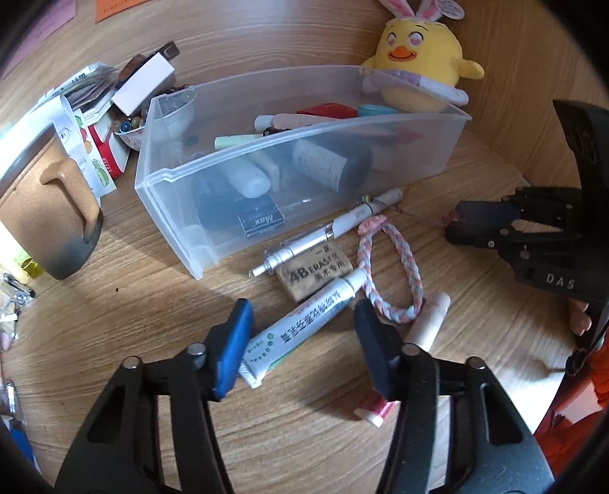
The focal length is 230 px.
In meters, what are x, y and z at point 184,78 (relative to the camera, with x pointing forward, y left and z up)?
(0.225, 0.164, 0.229)

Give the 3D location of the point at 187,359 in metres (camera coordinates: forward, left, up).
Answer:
(0.067, 0.041, -0.039)

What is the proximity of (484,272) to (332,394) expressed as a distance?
0.14 metres

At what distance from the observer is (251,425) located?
0.293 ft

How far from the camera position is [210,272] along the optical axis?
14.1 cm

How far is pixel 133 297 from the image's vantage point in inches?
4.97

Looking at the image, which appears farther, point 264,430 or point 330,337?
point 330,337

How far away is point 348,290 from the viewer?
0.397 ft

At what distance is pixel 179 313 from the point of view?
0.404 feet

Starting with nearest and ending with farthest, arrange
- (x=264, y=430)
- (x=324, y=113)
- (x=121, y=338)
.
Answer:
(x=264, y=430), (x=121, y=338), (x=324, y=113)

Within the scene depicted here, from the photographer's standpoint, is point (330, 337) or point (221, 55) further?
point (221, 55)

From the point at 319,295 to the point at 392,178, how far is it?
0.12 meters

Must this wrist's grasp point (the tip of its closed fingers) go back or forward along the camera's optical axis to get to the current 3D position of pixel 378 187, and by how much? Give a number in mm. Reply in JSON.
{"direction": "forward", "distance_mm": 44}

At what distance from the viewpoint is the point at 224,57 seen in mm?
230

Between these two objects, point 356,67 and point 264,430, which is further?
point 356,67

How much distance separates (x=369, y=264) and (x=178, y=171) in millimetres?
117

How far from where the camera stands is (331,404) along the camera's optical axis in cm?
9.7

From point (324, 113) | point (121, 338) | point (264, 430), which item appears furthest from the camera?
point (324, 113)

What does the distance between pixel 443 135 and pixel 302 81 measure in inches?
6.36

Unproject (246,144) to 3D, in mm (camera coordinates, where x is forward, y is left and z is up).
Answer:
(91, 25, 43)

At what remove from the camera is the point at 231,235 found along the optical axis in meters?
0.13

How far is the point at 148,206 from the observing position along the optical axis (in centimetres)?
8.2

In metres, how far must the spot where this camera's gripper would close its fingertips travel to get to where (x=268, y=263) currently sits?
0.03

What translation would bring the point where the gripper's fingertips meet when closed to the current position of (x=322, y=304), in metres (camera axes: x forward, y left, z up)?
(-0.015, -0.009, 0.005)

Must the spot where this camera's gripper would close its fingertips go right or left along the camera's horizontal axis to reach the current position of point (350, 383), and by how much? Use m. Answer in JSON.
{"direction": "right", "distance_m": 0.024}

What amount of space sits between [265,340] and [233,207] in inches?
2.66

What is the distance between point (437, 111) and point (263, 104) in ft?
0.61
